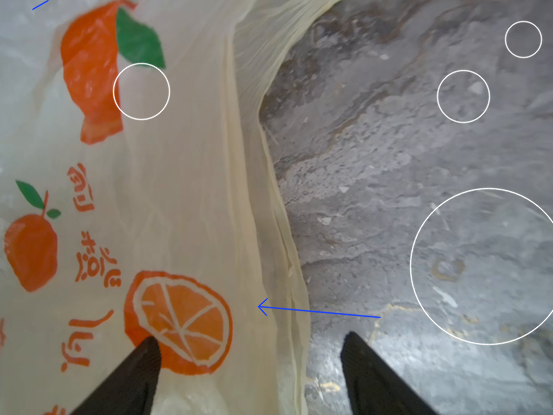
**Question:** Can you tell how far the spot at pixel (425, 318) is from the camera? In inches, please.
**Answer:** It's about 5.1 inches away.

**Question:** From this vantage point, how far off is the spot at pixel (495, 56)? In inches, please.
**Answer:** The spot at pixel (495, 56) sits about 5.1 inches away.

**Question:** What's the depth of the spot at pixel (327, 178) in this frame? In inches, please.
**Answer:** Roughly 5.4 inches.

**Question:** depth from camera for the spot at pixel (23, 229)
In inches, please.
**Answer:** It's 4.6 inches away.

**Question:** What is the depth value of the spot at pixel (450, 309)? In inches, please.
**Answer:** 5.0 inches or so.

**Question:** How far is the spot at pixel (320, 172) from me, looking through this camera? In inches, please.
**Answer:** The camera is 5.5 inches from the spot at pixel (320, 172).

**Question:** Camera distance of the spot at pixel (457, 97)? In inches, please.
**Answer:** It's roughly 5.2 inches from the lens.

